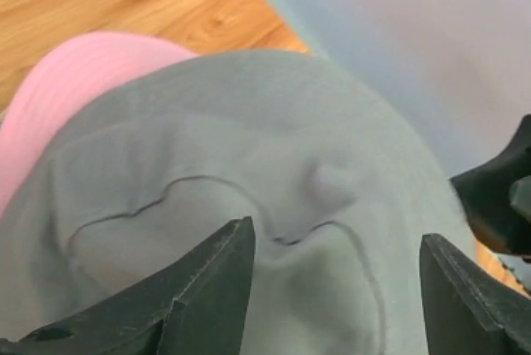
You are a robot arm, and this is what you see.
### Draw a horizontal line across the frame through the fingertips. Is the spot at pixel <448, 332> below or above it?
below

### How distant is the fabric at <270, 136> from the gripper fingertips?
8.4cm

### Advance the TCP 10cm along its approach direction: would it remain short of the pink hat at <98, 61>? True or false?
true

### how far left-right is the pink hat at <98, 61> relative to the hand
left 13.7cm

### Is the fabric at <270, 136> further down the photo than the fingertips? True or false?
false

